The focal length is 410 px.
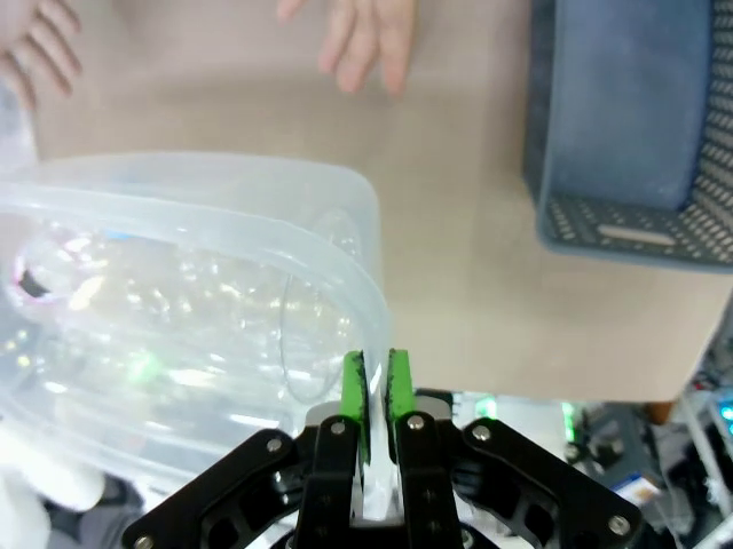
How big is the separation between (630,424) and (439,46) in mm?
1837

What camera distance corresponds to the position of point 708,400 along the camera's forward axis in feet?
4.887

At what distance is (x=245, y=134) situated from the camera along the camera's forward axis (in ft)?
1.320

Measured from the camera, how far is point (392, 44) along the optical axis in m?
0.303

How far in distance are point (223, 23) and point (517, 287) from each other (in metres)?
0.423

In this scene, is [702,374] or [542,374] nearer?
[542,374]

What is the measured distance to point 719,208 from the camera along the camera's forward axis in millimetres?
296

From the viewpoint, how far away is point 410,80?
0.353m

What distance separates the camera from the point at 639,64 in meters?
0.300

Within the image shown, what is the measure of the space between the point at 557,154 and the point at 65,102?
0.590 meters

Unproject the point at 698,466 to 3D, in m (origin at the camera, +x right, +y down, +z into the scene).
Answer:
(1.913, 1.060, 1.674)

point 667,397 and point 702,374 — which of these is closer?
point 667,397

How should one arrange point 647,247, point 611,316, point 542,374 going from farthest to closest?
point 542,374 → point 611,316 → point 647,247

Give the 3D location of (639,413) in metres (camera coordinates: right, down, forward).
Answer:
(1.285, 0.616, 1.597)

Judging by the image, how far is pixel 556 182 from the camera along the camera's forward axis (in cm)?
37.7

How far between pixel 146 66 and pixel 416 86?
29.9cm

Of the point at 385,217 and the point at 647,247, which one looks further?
the point at 385,217

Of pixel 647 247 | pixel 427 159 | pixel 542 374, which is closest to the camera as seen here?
pixel 647 247

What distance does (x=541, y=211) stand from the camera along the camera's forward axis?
0.903 feet

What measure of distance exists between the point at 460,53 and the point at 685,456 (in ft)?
8.360

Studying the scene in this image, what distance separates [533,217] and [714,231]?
19.6cm

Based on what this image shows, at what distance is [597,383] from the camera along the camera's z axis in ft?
1.637

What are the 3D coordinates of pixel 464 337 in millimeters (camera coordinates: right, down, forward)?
(118, 67, 490)
